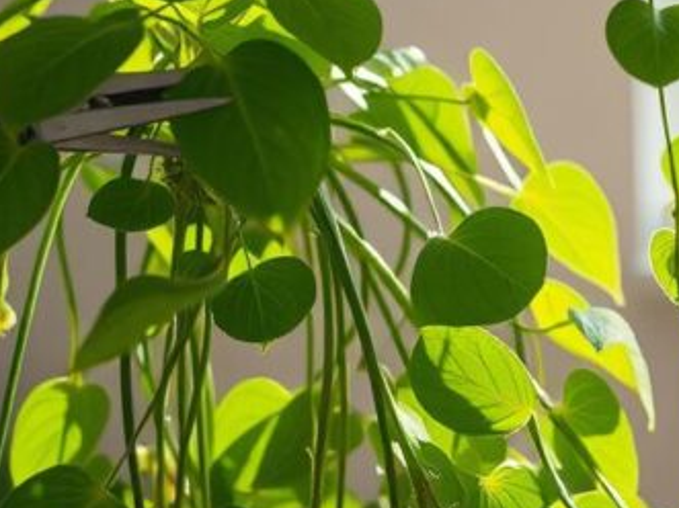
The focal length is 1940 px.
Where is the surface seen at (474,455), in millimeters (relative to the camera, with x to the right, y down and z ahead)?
(49, 73, 699)

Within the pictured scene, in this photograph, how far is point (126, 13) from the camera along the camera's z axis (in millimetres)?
572

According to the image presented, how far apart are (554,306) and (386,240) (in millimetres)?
1633

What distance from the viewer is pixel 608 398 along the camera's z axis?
0.74m

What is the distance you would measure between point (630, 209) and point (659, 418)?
10.9 inches

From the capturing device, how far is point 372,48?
0.64m

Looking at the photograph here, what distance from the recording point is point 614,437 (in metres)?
0.76

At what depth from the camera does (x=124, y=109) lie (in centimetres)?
64

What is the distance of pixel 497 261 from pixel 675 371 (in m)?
1.93

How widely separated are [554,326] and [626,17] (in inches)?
6.2

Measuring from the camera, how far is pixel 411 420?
730mm

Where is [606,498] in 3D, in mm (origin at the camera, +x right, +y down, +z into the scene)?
(97, 90, 704)

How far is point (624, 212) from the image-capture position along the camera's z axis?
8.27ft

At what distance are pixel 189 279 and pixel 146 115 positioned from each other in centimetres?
7

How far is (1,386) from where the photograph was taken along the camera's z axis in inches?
104

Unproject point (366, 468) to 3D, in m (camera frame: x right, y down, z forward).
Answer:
(0.03, 0.27, 2.48)

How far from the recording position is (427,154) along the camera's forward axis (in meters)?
0.78
